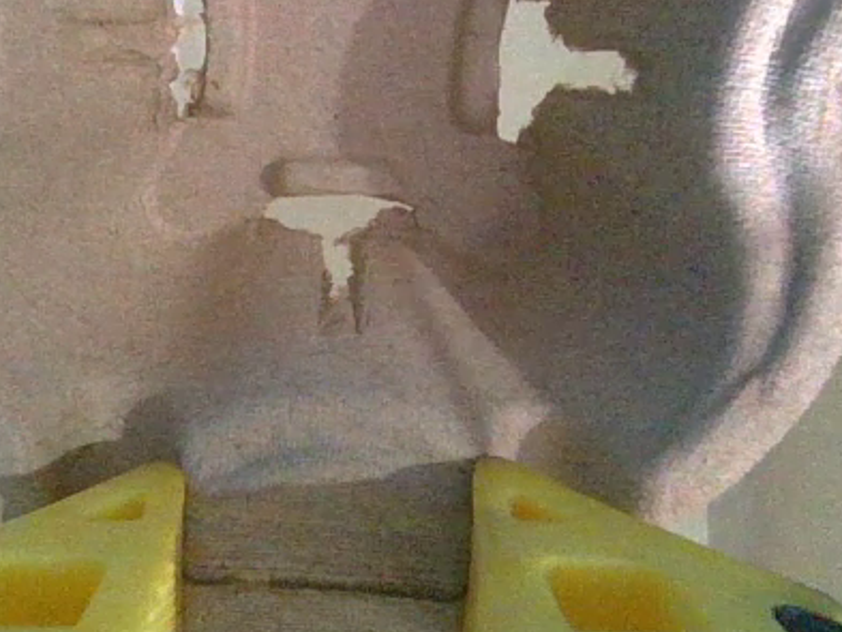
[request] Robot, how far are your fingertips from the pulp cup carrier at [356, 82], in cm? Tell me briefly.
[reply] About 6.0 centimetres from the pulp cup carrier at [356, 82].
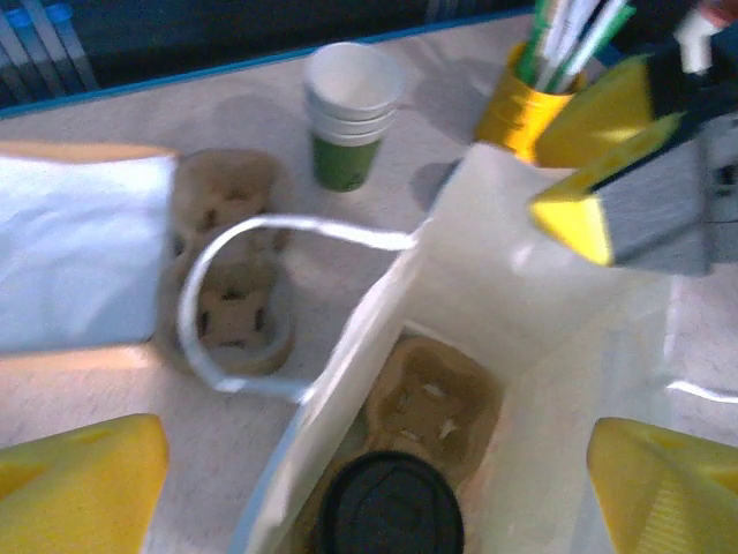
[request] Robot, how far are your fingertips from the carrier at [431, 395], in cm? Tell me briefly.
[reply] About 33.3 centimetres from the carrier at [431, 395].
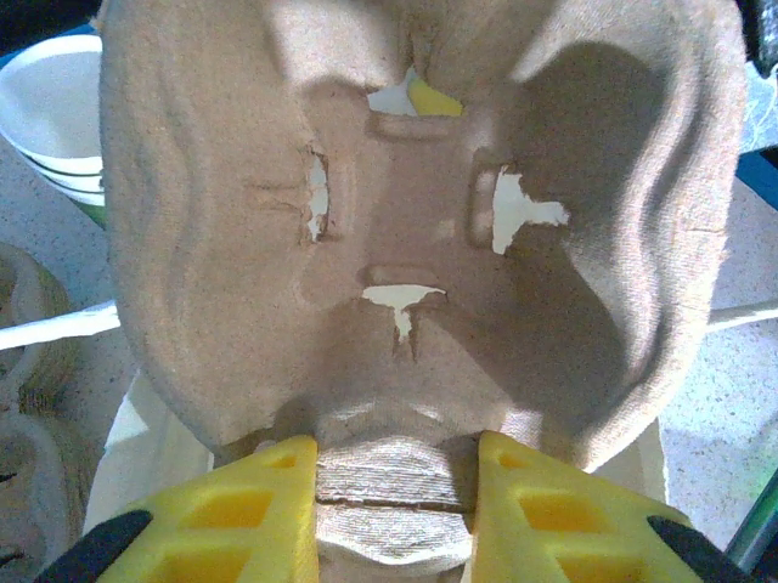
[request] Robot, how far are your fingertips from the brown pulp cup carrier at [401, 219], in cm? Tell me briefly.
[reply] About 6.2 centimetres from the brown pulp cup carrier.
